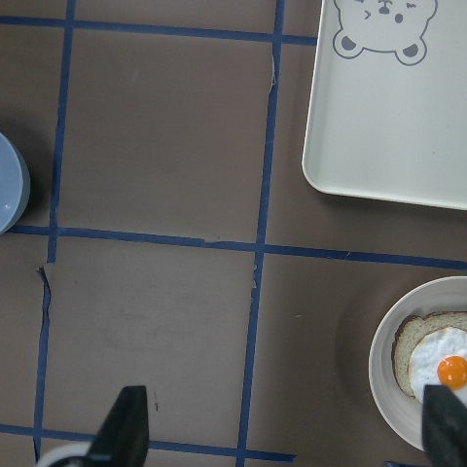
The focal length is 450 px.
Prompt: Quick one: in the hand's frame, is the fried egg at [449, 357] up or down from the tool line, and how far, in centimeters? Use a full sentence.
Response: The up/down move of the end effector in its own frame that lines it up with the fried egg at [449, 357] is 10.9 cm down.

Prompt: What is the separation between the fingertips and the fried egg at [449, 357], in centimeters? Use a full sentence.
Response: Measured at the fingertips, my distance to the fried egg at [449, 357] is 39.0 cm.

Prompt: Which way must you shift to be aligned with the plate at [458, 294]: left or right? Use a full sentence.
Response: To line up with the plate at [458, 294], the gripper must shift right.

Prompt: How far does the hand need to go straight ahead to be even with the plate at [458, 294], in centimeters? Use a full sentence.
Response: The remaining forward travel before the fingers are even with the plate at [458, 294] is 33.7 cm.

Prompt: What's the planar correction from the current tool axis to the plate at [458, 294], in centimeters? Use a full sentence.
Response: The in-plane displacement from the gripper axis to the plate at [458, 294] amounts to 22.0 cm right and 4.6 cm down.

